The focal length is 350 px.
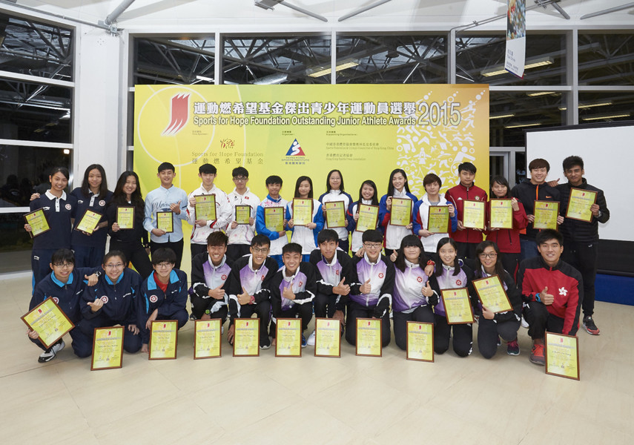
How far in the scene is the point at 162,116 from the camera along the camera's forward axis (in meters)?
5.27

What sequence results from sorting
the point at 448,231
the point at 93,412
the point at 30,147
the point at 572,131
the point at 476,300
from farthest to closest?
1. the point at 30,147
2. the point at 572,131
3. the point at 448,231
4. the point at 476,300
5. the point at 93,412

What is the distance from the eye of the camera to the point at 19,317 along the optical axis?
3707 millimetres

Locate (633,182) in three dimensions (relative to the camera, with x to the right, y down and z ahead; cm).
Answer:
(388, -50, 432)

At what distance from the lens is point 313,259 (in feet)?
10.8

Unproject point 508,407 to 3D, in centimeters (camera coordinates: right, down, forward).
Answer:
(112, 108, 206)

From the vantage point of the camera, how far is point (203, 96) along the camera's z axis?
5.24 meters

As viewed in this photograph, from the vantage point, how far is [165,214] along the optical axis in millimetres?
3484

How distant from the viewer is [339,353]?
271 centimetres

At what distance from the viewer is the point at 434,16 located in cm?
566

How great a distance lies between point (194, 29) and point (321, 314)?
520 centimetres

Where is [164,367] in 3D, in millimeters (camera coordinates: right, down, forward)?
(-1107, 1051, 2559)

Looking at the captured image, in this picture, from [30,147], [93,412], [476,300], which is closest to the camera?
[93,412]

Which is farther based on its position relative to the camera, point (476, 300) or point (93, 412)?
point (476, 300)

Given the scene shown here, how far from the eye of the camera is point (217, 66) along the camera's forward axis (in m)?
5.79

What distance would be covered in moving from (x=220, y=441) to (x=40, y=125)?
20.0 feet

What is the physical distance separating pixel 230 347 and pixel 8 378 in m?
1.48

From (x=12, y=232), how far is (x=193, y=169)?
5.95 metres

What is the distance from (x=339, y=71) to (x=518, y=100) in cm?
296

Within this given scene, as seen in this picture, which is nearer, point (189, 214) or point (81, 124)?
point (189, 214)

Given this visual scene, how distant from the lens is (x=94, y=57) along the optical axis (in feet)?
18.6

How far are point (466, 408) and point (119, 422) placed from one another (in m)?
1.93
